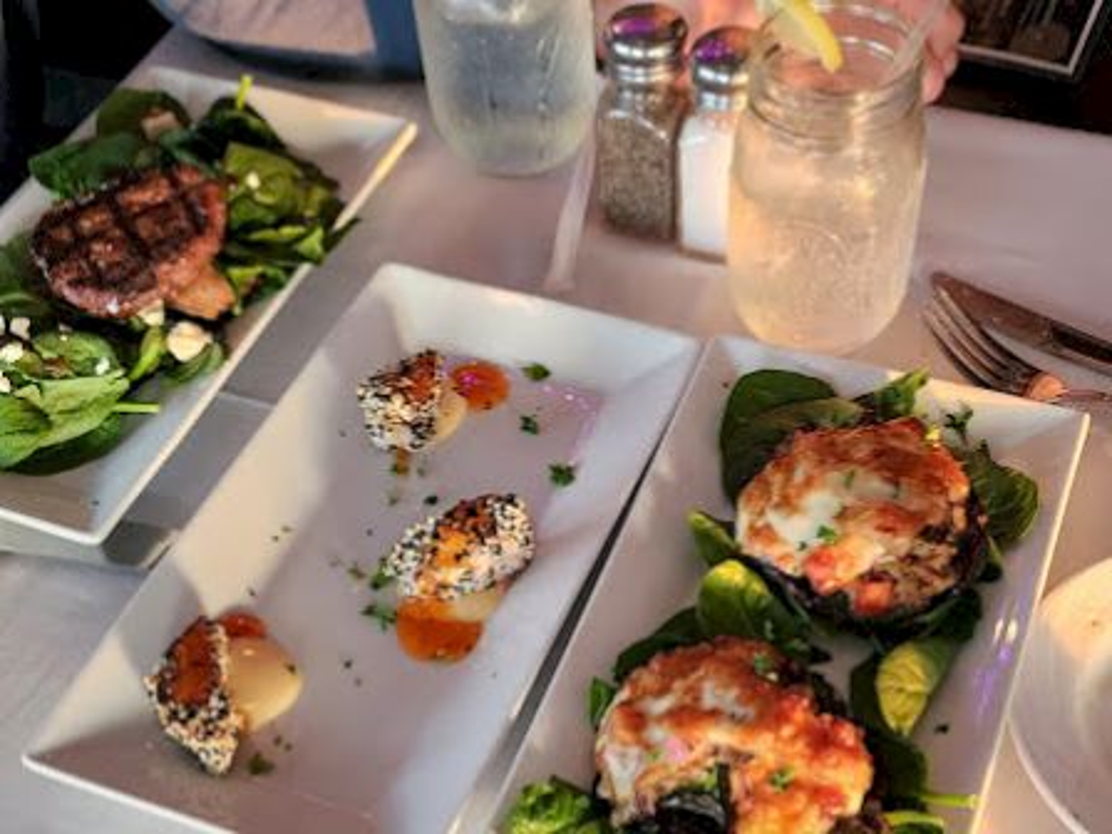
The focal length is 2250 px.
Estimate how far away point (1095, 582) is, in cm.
77.8
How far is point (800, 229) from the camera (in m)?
0.88
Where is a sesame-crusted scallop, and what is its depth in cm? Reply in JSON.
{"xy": [457, 574], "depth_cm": 81.9}
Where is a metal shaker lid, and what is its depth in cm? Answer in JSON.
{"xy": [721, 60], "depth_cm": 87.8}
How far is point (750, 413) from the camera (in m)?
0.84
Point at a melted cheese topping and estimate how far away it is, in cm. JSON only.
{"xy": [852, 507], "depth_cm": 77.1}
